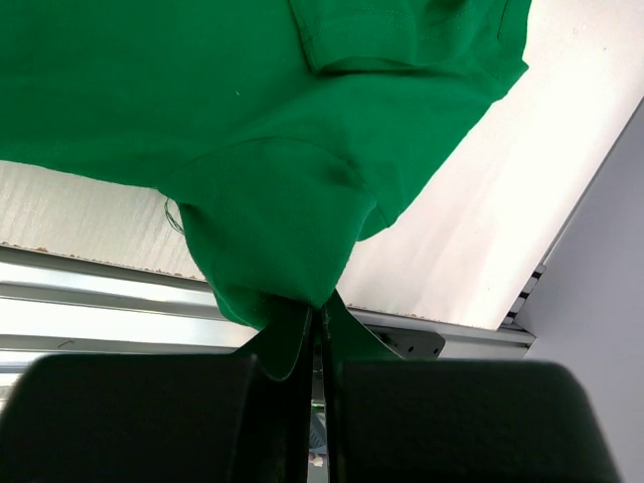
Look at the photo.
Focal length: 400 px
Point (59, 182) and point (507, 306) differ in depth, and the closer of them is point (59, 182).
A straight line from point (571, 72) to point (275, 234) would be 0.316 m long.
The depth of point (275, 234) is 0.150 m.
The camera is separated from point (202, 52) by 0.177 m.
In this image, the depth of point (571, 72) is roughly 0.324 m.
